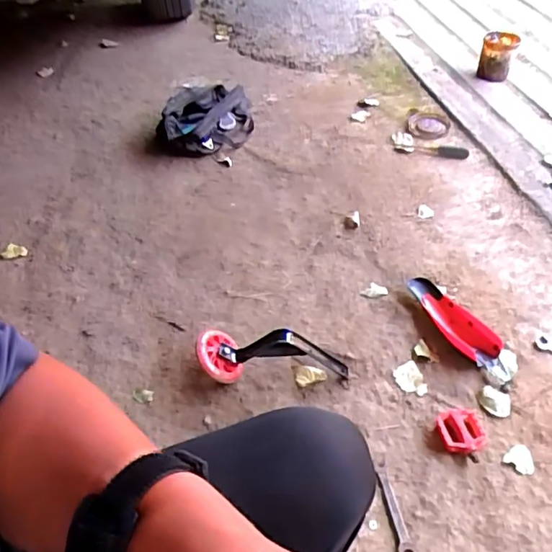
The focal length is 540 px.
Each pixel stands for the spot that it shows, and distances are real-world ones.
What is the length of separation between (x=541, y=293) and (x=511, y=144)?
1.763ft

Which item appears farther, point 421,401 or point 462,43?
point 462,43

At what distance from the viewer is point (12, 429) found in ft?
1.003

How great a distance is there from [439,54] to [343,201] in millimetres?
1044

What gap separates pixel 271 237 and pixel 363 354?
419mm

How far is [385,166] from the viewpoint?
60.18 inches

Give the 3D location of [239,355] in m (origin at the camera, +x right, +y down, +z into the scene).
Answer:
(-0.069, 0.151, 1.016)

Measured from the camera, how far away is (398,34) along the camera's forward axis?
2079 millimetres

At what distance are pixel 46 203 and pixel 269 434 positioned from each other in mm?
1175

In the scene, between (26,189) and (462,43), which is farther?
(462,43)

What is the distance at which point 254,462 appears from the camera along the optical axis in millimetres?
428

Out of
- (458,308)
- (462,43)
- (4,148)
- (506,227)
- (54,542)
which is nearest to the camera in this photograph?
(54,542)

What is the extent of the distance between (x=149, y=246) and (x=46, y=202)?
325mm

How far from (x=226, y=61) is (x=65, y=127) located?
719 mm

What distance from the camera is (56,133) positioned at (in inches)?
64.48

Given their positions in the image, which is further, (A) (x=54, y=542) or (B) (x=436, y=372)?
(B) (x=436, y=372)

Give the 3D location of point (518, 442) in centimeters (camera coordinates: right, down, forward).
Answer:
(42.3, 29.1, 93.4)

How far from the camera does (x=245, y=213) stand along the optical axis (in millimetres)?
1426

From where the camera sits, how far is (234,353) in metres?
1.026

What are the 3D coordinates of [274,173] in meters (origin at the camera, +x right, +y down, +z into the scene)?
(-0.005, -0.295, 1.535)

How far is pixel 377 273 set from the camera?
1245 mm

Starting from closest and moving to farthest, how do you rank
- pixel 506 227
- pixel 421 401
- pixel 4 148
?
pixel 421 401, pixel 506 227, pixel 4 148

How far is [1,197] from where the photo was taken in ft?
4.653
